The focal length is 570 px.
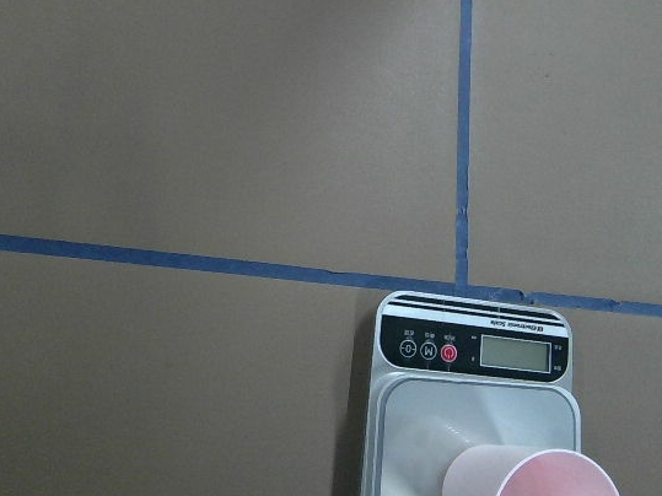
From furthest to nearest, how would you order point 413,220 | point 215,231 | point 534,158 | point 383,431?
1. point 534,158
2. point 413,220
3. point 215,231
4. point 383,431

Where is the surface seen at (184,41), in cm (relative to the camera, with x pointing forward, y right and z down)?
(40.7, -10.4, -14.8)

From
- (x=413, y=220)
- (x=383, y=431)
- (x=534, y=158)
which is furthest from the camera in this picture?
(x=534, y=158)

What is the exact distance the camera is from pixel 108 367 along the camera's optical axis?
0.36 metres

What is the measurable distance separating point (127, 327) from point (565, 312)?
1.040 feet

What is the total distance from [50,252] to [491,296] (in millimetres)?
305

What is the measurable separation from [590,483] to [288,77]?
324mm

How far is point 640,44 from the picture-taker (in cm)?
49.4

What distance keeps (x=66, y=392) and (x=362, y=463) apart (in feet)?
0.62

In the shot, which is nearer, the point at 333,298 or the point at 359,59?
the point at 333,298

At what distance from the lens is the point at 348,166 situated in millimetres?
418

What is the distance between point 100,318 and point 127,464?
0.09 metres

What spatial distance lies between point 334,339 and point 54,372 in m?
0.18

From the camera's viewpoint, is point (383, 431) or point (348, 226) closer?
point (383, 431)

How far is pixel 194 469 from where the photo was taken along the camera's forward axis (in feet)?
1.19

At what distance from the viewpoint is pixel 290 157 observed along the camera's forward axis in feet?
1.34

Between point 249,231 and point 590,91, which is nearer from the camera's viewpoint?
point 249,231

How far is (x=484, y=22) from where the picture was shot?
0.46m

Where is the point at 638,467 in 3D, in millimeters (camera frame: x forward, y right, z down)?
(426, 231, 165)

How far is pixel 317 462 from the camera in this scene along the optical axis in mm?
380

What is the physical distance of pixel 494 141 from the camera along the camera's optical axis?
17.60 inches

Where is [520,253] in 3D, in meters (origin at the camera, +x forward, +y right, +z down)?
(0.436, 0.145, 0.004)

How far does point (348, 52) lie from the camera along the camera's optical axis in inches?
17.05
